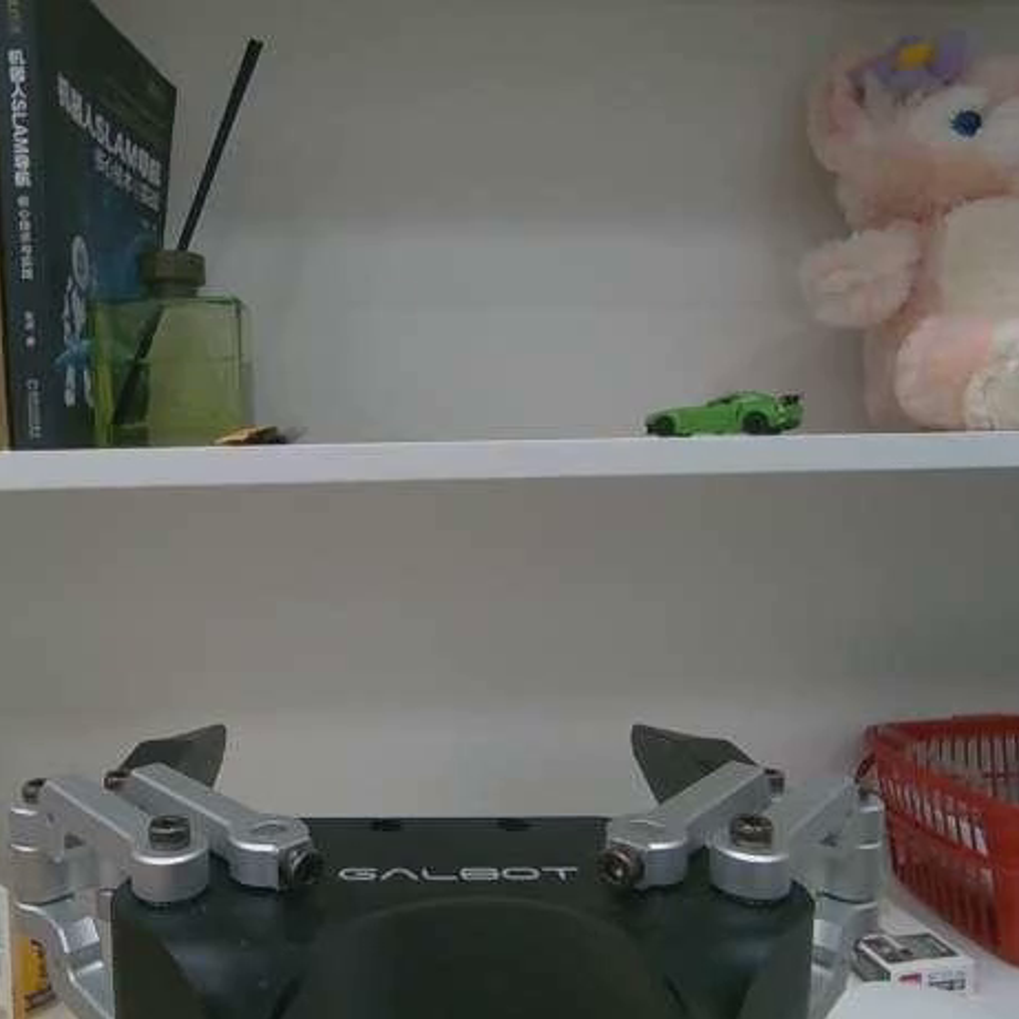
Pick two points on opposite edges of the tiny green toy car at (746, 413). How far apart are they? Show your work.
Physical span ~ 7.8 cm
Edge pixels: (650, 416), (800, 412)
Apparent span = sqrt((800 - 650)**2 + (416 - 412)**2) = 150 px
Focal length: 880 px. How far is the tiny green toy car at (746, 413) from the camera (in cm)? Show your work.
Distance = focal length * physical span / apparent span = 880 * 7.8 / 150 = 45.8 cm
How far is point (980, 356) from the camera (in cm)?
47.3
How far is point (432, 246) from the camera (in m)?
0.644
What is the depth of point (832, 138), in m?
0.597
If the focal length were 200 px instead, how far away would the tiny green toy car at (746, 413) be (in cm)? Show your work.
Distance = focal length * physical span / apparent span = 200 * 7.8 / 150 = 10.4 cm
